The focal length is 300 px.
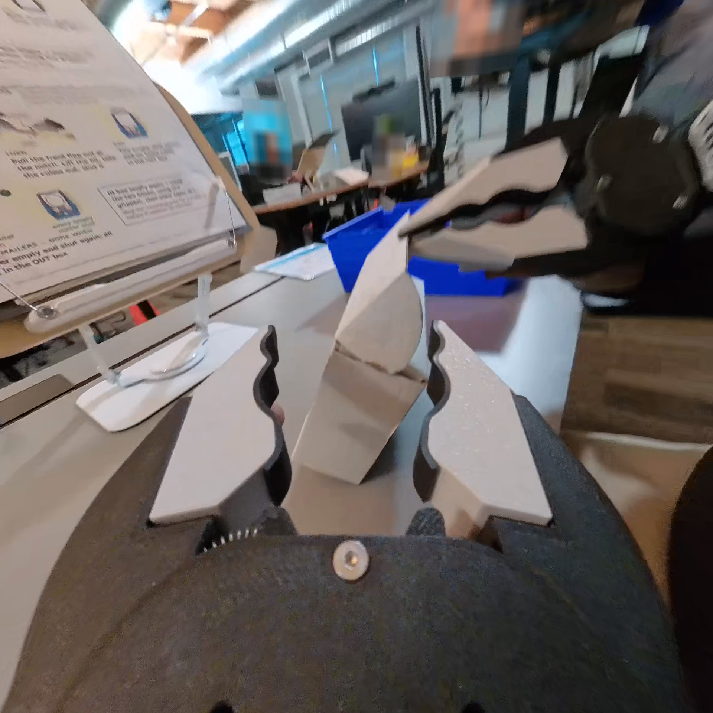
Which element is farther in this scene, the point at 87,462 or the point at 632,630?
the point at 87,462

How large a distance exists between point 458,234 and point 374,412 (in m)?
0.112

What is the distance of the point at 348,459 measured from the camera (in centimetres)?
19.7

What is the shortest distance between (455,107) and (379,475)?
5.318 m

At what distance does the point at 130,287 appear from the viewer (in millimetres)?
292

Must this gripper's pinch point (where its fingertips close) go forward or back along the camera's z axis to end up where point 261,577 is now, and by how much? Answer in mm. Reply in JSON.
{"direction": "back", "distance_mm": 105}

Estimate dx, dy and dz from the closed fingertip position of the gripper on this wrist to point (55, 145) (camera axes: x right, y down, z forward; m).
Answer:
(-0.285, -0.185, 0.131)

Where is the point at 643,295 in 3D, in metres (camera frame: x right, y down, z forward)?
(0.253, -0.054, 0.264)

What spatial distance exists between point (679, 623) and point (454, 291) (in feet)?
1.201

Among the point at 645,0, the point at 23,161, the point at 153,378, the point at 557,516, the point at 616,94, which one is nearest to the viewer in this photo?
the point at 557,516

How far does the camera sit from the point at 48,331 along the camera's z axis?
0.261 m

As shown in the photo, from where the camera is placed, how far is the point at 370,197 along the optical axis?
3.576m

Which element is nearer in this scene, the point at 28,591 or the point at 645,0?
the point at 28,591

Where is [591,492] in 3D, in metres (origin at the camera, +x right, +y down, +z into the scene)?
(0.051, 0.030, 0.065)

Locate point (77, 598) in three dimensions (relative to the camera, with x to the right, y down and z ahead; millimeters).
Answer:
(-45, 39, 49)

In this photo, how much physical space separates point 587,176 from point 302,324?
372 millimetres

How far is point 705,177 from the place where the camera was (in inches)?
6.20

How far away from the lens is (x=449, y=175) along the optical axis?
182.23 inches

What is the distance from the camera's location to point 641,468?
260 millimetres

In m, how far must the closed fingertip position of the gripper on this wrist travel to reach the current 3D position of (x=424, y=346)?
0.150

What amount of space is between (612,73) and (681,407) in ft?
5.123

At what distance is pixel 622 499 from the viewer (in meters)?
0.242

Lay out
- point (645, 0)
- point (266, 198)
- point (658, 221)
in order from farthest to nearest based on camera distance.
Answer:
1. point (266, 198)
2. point (645, 0)
3. point (658, 221)

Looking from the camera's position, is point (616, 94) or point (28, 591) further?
point (616, 94)

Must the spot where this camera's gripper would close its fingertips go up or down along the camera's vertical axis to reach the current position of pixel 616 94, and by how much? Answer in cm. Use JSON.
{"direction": "up", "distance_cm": 126.5}

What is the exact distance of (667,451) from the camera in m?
0.273

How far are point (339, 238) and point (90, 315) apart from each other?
0.329m
